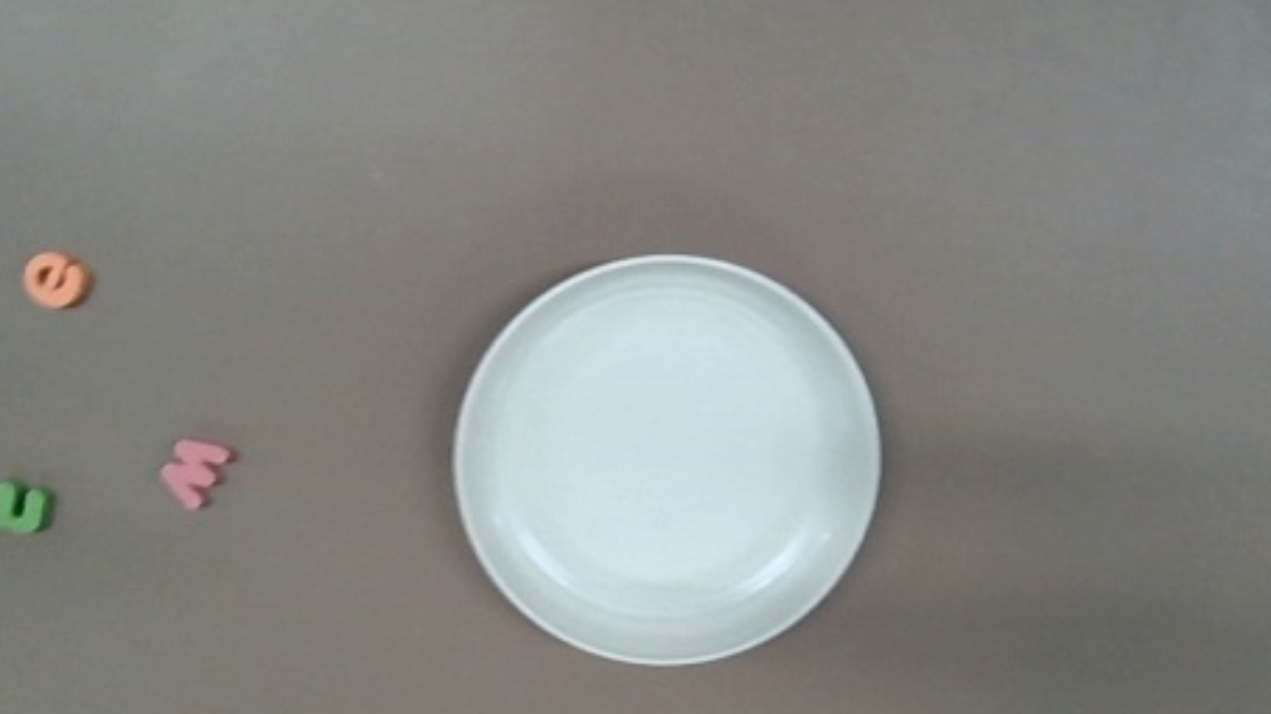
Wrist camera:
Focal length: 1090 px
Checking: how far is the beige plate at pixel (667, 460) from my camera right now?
52.8cm.
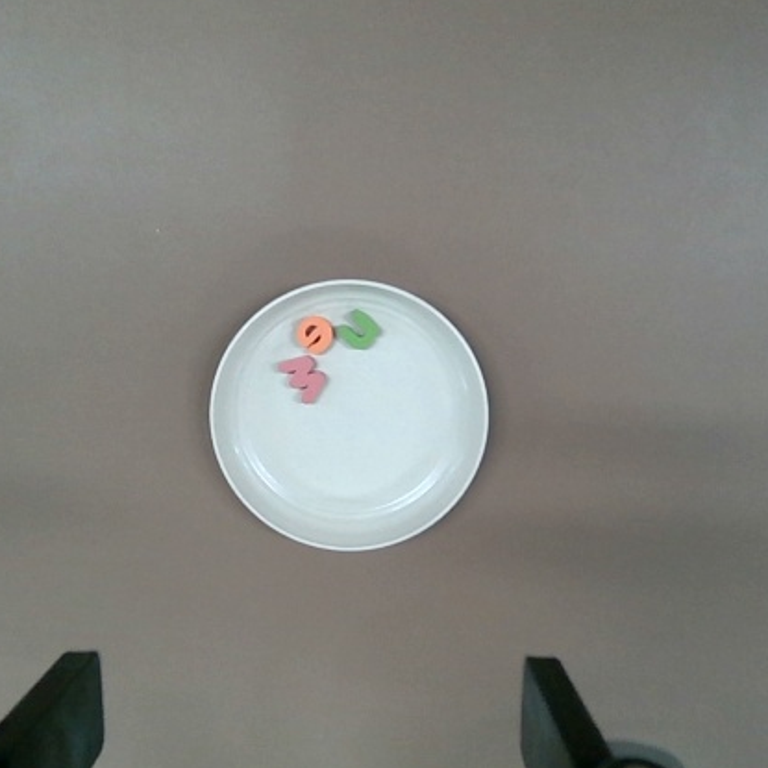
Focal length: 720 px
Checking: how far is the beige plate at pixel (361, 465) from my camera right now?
54.1cm.
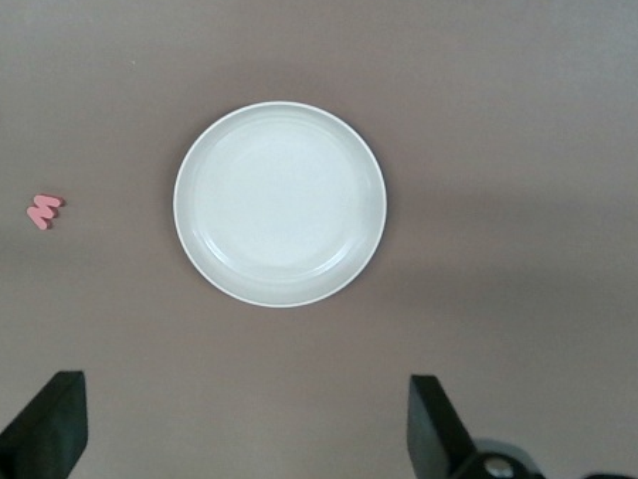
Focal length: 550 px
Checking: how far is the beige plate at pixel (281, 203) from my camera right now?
53.2cm.
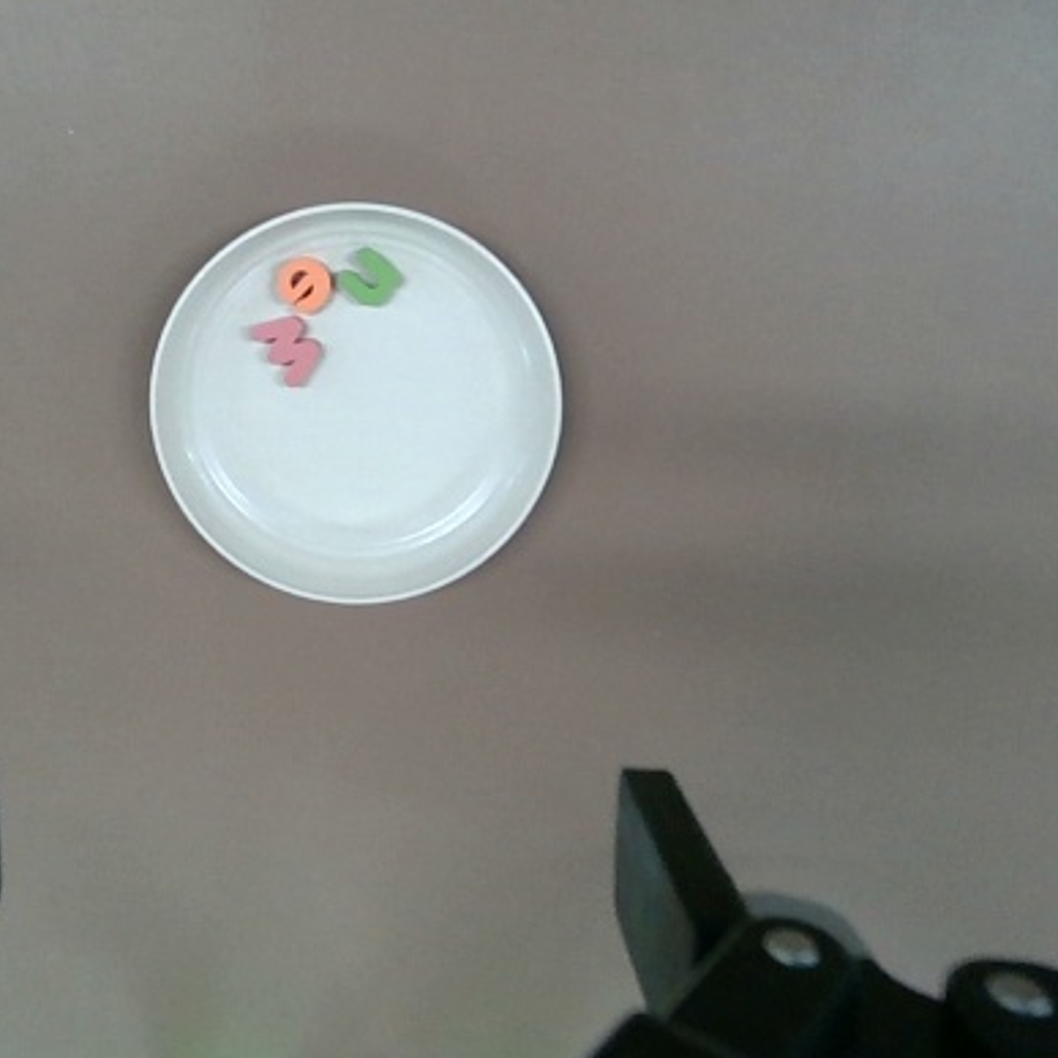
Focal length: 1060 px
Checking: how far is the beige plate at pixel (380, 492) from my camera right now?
54.2cm.
